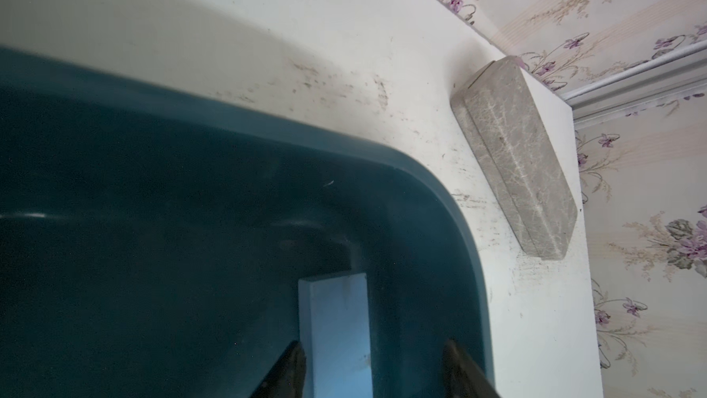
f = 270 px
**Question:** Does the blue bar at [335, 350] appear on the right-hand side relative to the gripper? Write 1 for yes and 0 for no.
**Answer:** 0

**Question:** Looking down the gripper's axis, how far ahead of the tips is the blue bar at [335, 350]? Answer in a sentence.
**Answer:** Looking down the gripper's axis, the fingertips are behind the blue bar at [335, 350] by 1.3 cm.

